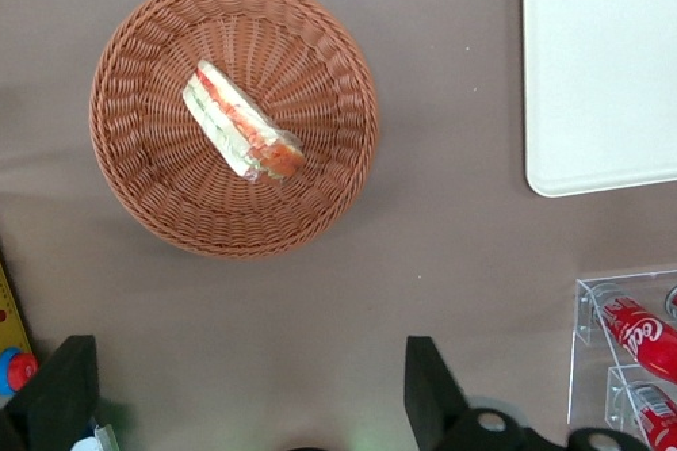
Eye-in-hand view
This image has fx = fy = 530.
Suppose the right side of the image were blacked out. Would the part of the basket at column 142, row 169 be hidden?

no

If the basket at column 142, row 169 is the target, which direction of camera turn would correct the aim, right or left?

left

